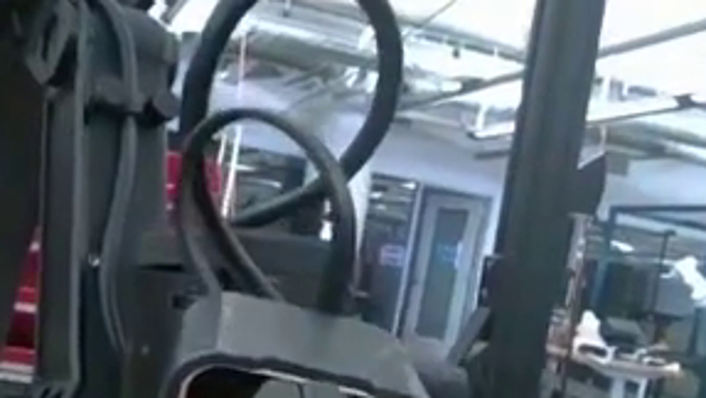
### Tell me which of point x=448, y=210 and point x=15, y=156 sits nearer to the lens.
Point x=15, y=156 is closest.

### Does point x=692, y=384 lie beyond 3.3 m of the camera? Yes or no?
yes

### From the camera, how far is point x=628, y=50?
4.79 m.

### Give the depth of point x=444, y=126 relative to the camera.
That's 4.67 m.

